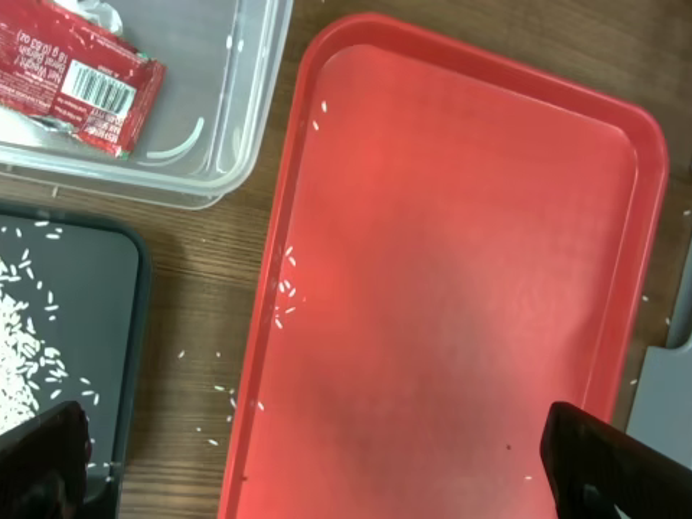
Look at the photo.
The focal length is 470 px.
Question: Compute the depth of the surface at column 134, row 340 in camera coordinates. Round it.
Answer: Roughly 11 inches

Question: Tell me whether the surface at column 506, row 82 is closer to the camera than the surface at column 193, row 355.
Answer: No

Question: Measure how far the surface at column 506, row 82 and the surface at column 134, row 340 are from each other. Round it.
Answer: Roughly 12 inches

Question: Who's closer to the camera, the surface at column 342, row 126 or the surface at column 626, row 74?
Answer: The surface at column 342, row 126

